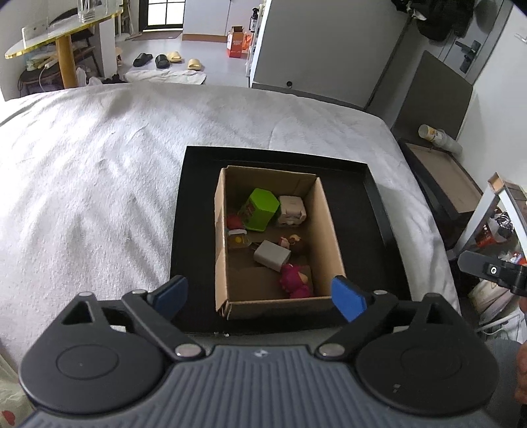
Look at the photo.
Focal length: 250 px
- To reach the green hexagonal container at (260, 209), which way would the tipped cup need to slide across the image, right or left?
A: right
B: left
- B: left
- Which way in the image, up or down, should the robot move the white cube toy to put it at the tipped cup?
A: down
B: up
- B: up
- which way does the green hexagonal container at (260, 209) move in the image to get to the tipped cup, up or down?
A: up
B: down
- A: up
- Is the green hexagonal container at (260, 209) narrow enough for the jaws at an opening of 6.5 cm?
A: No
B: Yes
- B: Yes
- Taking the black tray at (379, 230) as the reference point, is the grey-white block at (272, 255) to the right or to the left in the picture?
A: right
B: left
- B: left
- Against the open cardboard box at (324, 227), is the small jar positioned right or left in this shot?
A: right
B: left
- B: left
